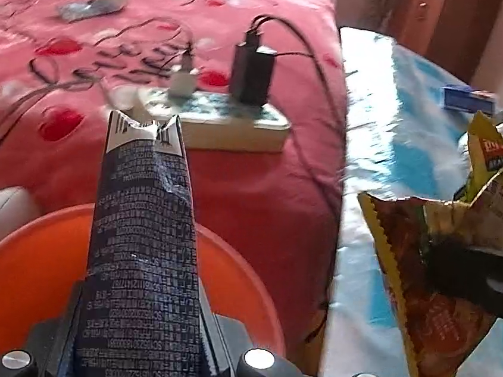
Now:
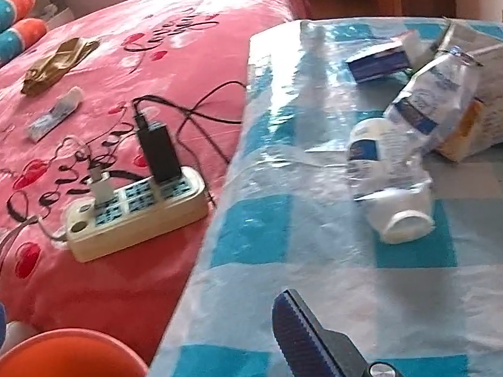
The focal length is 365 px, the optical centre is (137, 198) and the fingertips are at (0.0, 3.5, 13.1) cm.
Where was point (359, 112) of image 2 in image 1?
[450, 126]
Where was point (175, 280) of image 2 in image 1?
[255, 199]
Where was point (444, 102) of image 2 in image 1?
out of view
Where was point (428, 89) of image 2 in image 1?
out of view
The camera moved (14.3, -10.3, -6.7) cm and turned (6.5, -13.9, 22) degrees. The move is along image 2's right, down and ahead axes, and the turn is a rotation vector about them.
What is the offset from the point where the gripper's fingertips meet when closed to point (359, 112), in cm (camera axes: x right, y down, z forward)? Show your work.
In image 1: (450, 126)
Lens distortion: too large to triangulate
Depth by eye ~ 27.4 cm
Right of the camera ~ 19.7 cm
Down from the camera ~ -7.7 cm
Offset = (right, down, depth) - fingertips = (19.7, -7.7, 27.4) - (0.0, 3.5, 13.1) = (19.7, -11.2, 14.3) cm
If I closed now, would that point be between the fingertips? no
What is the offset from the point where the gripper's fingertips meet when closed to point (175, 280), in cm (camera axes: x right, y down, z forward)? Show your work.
In image 1: (255, 199)
Lens distortion: small
Without the rotation = (255, 199) rotated by (-6.5, 13.9, -22) degrees = (360, 174)
Disparity in x = 360 - 175 = 185 px
Pixels from centre = 360 - 137 = 223 px
Depth = (focal length * move right - pixels from centre * move ahead) / disparity = (365 * 14.3 - 223 * (-6.7)) / 185 = (5219.5 - (-1494.1)) / 185 = 6713.6 / 185 = 36.3 cm
Right of the camera = (x - centre x) * depth / focal length = (175 - 137) * 36.3 / 365 = 3.8 cm
Down from the camera = (y - centre y) * depth / focal length = (280 - 198) * 36.3 / 365 = 8.2 cm
Offset = (right, down, depth) - fingertips = (3.8, 8.2, 36.3) - (0.0, 3.5, 13.1) = (3.8, 4.7, 23.2) cm
If I closed now, would that point be between the fingertips? no
